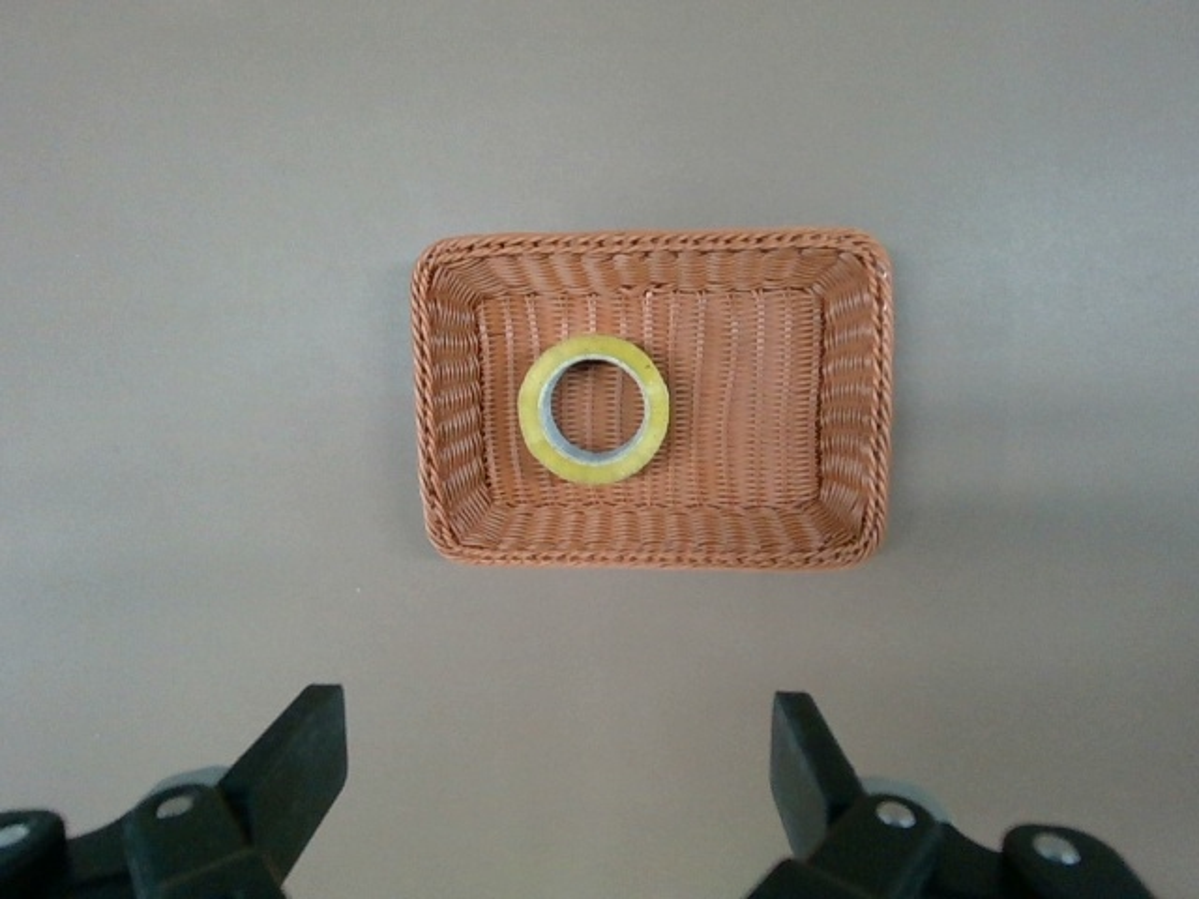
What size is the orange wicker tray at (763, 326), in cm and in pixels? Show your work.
Actual size ≈ 34.5 cm
Edges: (416, 398), (890, 398)
Size in the image = 890 − 416 = 474 px
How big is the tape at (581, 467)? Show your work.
Actual size ≈ 11.1 cm
Edges: (593, 336), (593, 484)
Size in the image = 484 − 336 = 148 px
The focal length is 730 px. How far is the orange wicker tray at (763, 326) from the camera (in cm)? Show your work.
Depth = focal length × actual size ÷ size in the image = 730 × 34.5 ÷ 474 = 53.1 cm
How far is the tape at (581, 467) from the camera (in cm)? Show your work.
Depth = focal length × actual size ÷ size in the image = 730 × 11.1 ÷ 148 = 54.8 cm
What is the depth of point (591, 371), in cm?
58.5
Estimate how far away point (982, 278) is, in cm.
55.7
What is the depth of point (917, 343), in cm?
56.7
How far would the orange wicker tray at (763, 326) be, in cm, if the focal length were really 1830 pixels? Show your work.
Depth = focal length × actual size ÷ size in the image = 1830 × 34.5 ÷ 474 = 133.2 cm
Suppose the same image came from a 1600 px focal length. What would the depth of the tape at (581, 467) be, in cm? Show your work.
Depth = focal length × actual size ÷ size in the image = 1600 × 11.1 ÷ 148 = 120.0 cm
